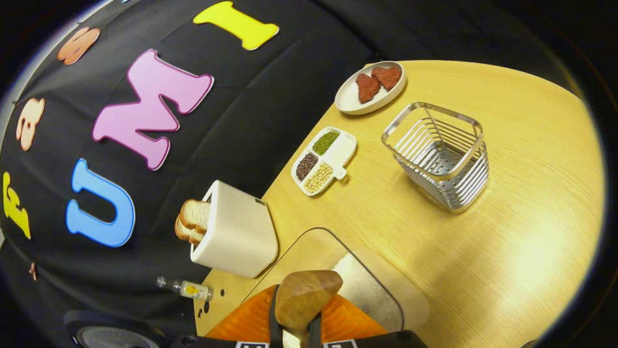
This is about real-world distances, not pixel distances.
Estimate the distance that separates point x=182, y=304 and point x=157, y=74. 40.0 inches.
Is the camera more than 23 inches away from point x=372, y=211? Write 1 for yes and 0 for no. 0
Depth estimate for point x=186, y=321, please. 23.9 inches.
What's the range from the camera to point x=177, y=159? 21.5 inches.
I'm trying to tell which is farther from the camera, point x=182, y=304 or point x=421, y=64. Point x=182, y=304.
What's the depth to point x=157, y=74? 17.3 inches.
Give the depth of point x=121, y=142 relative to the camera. 17.2 inches.
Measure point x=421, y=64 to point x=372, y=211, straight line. 16.1 inches.
